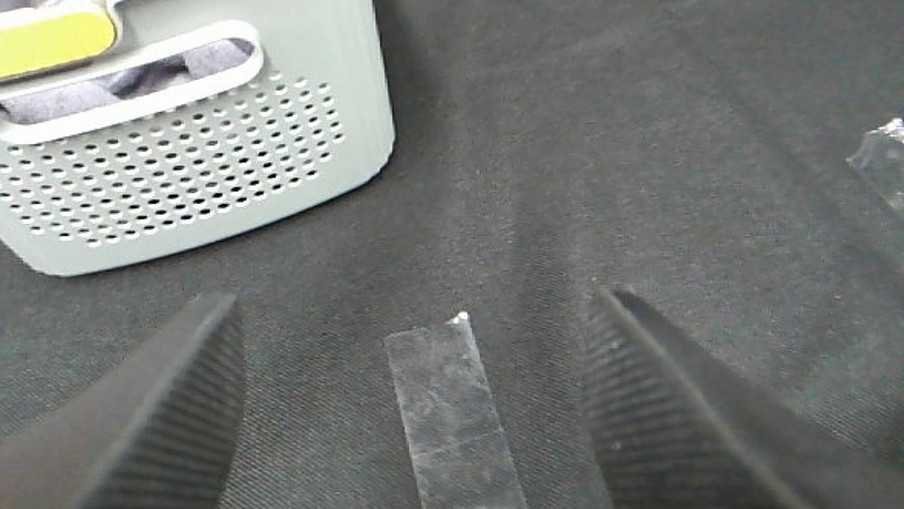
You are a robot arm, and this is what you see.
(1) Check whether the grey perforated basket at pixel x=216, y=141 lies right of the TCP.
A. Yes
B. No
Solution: B.
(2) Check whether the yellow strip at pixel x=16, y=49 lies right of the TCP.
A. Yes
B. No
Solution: B.
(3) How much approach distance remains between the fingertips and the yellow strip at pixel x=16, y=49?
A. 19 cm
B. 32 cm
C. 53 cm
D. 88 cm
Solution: A.
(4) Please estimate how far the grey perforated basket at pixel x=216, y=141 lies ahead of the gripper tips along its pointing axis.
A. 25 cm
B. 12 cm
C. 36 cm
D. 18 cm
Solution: A.
